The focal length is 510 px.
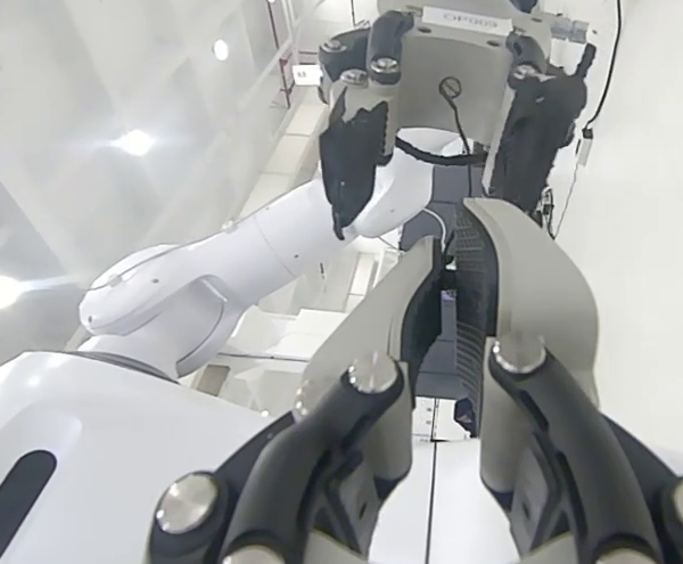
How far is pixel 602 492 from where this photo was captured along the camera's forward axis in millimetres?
64

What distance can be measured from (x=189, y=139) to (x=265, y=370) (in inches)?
115.85

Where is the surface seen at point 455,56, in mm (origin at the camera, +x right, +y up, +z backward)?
(47, 92, -194)

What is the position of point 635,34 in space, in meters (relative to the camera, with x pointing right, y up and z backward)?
(1.630, 1.374, -2.409)

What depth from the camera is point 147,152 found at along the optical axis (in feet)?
19.64

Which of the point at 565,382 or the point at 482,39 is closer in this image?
the point at 565,382

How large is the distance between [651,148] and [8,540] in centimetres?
259.2

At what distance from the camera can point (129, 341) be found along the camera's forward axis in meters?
0.56

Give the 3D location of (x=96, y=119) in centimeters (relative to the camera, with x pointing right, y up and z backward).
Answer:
(-230.8, 164.2, -544.8)

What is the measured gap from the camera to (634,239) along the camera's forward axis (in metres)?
2.34

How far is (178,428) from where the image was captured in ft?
1.41

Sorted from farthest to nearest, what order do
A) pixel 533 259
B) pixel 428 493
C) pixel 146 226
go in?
pixel 146 226 > pixel 428 493 > pixel 533 259

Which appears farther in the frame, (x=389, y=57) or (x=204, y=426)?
(x=204, y=426)

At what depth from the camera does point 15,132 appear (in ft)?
16.16

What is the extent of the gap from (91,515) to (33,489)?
4.2 cm

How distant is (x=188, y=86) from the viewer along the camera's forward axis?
20.508 ft

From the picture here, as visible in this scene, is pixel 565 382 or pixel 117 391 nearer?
pixel 565 382

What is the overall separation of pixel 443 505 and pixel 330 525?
0.30 m

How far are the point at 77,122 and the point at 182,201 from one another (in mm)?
1451

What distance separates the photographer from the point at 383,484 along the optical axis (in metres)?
0.09

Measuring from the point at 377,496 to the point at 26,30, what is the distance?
582.5 cm

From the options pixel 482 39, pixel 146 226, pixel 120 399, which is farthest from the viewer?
pixel 146 226

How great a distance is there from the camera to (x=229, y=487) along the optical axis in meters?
0.08
